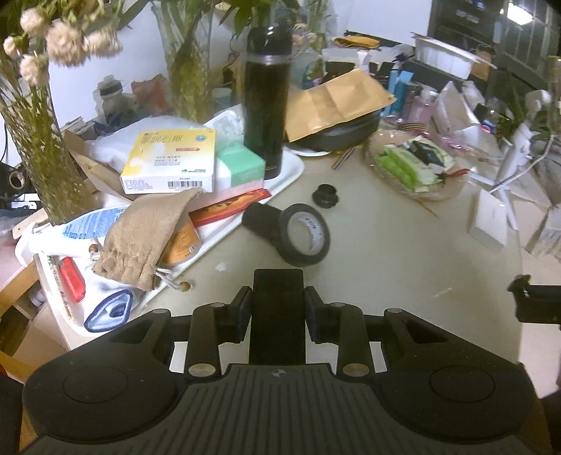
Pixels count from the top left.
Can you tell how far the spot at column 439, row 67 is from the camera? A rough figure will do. 0.59 m
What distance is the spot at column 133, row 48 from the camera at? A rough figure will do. 0.59 m
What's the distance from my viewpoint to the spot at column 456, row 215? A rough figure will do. 0.40 m
